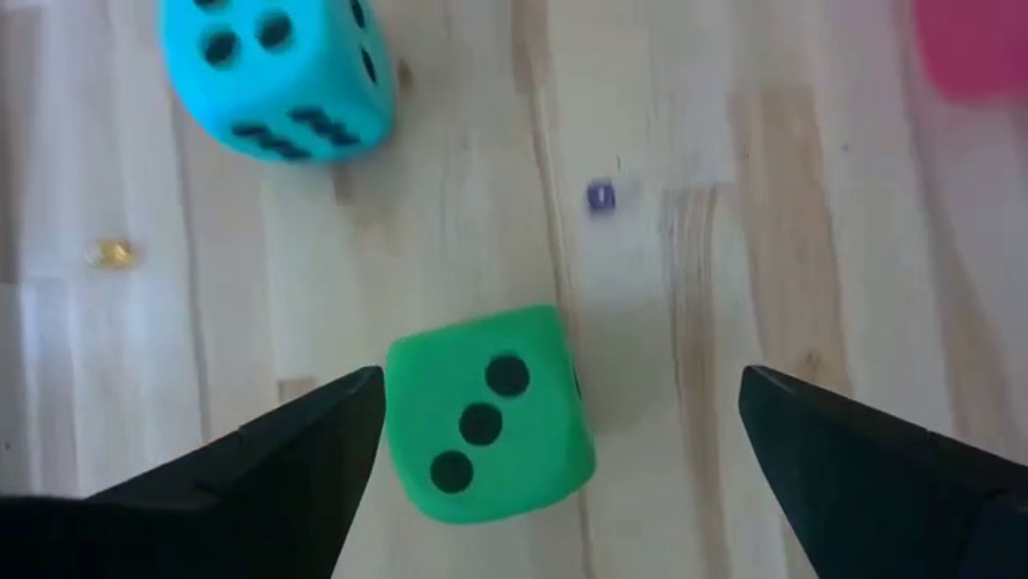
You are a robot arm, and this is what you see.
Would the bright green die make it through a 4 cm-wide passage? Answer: no
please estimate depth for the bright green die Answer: roughly 19.8 cm
